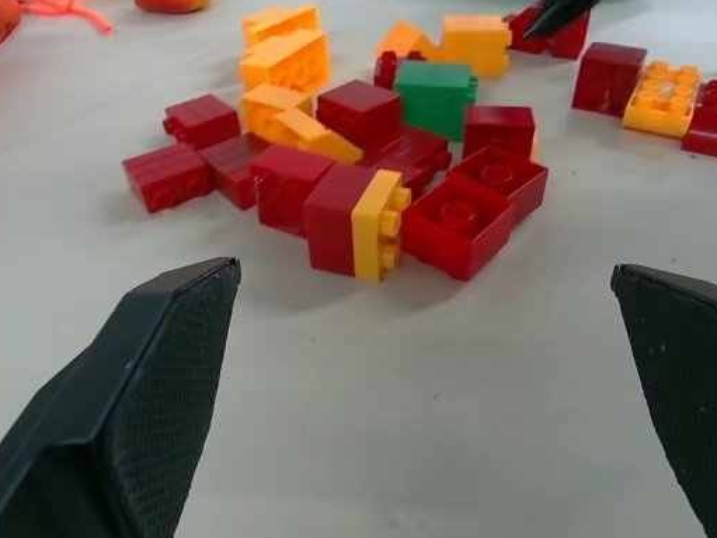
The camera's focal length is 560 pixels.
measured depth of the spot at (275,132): 10.6 inches
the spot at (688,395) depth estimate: 3.1 inches
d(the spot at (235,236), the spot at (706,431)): 7.9 inches
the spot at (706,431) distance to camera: 2.9 inches
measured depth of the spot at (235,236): 9.5 inches
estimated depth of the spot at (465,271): 8.0 inches
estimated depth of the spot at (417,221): 8.1 inches
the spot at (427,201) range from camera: 8.5 inches
